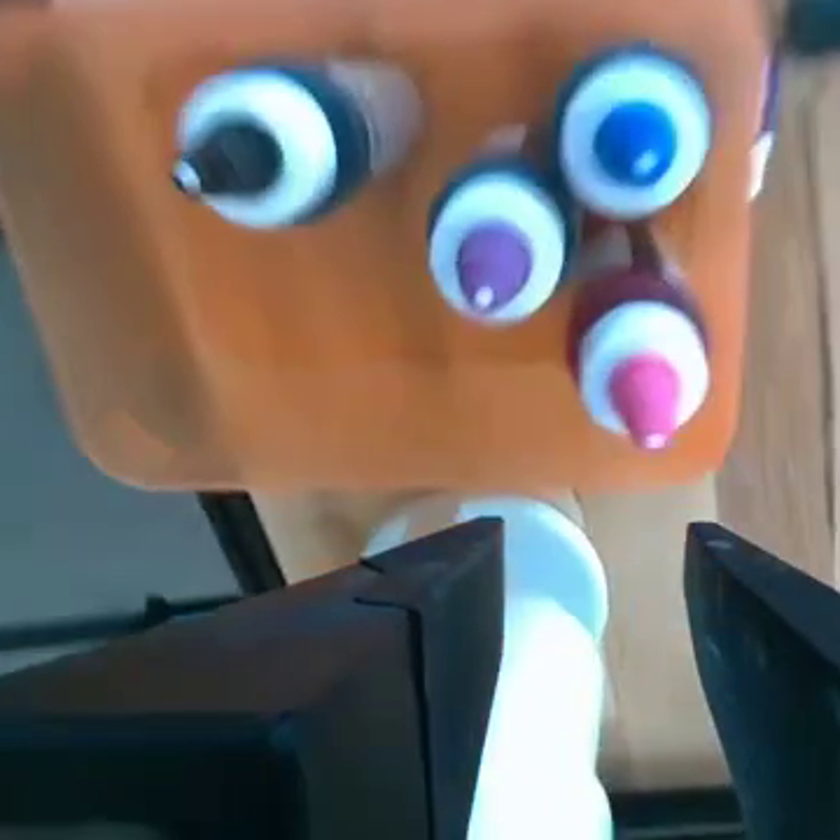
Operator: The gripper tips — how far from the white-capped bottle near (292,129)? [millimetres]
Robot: 106
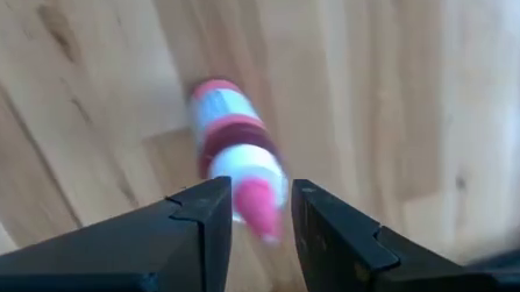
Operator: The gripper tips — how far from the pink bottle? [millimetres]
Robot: 34
